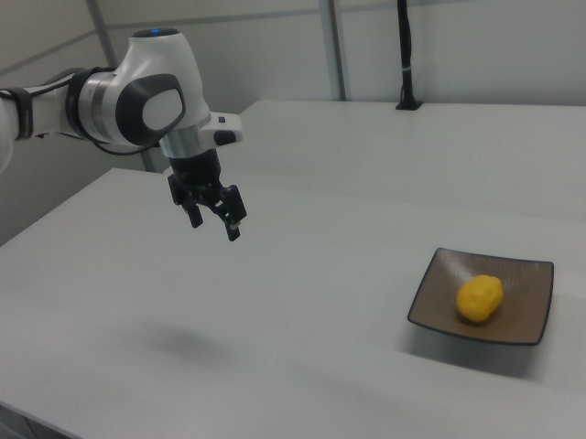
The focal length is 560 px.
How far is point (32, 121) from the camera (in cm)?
71.6
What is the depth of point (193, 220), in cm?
98.0
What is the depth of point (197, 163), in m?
0.853
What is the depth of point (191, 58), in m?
0.792
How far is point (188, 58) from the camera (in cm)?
78.2
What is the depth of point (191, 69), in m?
0.790
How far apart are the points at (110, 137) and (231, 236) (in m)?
0.270
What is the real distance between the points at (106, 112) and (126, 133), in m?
0.036
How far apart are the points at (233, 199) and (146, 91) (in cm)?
23.7
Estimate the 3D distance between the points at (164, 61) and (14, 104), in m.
0.196
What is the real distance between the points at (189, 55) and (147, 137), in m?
0.141
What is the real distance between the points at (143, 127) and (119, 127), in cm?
3.0
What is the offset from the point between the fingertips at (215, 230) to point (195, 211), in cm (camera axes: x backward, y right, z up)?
-1.1, -3.7, 3.4
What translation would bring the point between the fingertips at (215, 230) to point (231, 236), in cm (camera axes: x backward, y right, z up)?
4.0, 3.2, -0.8
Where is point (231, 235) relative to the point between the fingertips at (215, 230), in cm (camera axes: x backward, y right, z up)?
4.1, 3.2, -0.7
